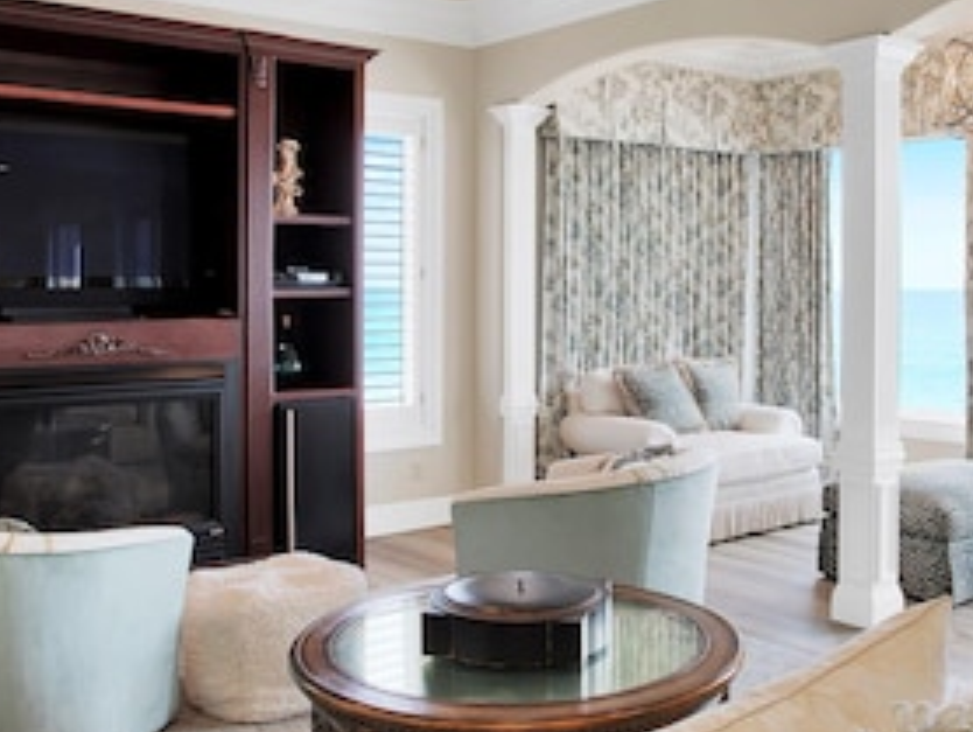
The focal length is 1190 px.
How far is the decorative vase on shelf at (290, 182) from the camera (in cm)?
582.0
